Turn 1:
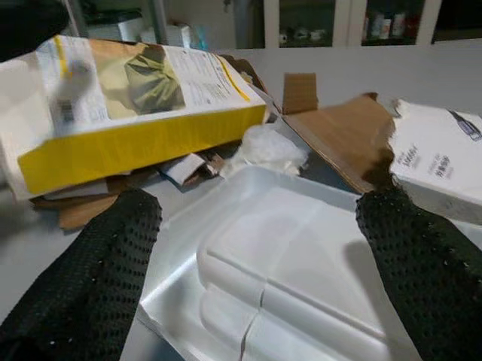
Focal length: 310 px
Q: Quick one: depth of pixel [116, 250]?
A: 68 mm
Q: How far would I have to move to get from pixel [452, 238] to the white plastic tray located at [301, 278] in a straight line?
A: 51 mm
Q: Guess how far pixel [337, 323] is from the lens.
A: 93 mm
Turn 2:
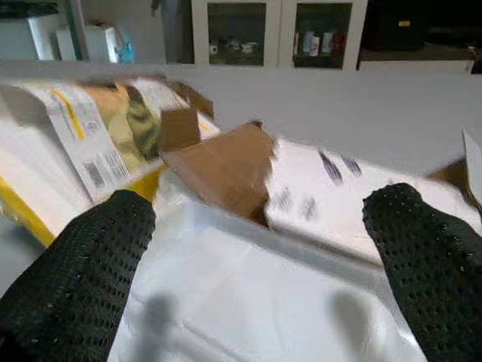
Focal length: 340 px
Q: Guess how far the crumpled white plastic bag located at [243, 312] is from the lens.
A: 131 mm
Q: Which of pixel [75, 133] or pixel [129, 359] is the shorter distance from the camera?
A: pixel [129, 359]
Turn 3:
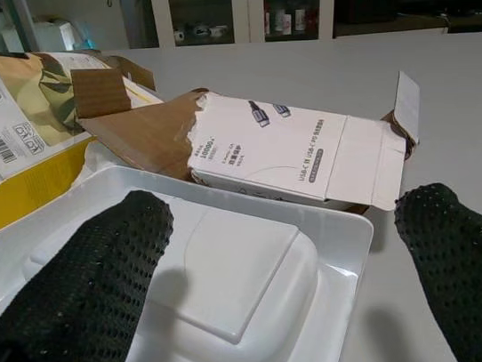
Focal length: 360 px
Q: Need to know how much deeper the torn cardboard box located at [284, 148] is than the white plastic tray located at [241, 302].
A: 64 mm
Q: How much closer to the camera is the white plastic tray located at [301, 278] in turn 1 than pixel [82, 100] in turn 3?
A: 121 mm
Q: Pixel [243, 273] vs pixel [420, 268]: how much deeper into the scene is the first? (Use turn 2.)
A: 71 mm
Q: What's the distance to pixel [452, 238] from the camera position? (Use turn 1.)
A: 68 mm
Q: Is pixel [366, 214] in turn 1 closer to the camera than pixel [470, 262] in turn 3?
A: no
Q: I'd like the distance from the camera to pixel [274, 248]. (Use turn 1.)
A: 119 mm
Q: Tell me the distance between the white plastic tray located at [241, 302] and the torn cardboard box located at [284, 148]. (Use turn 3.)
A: 90 mm
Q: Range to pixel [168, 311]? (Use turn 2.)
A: 132 mm
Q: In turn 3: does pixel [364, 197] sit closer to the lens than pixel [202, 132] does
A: yes
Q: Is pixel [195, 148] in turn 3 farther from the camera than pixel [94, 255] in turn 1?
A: yes
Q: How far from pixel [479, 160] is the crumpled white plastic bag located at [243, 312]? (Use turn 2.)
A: 175 mm
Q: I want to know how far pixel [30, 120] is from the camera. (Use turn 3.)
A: 230 mm
